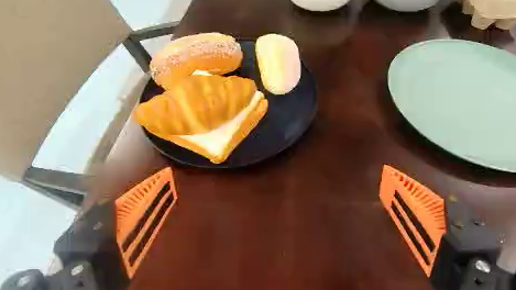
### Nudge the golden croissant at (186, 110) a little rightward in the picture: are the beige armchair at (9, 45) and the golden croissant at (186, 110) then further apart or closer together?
further apart

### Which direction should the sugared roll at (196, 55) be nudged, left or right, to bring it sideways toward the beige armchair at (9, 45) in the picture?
left

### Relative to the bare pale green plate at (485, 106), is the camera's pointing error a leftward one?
yes

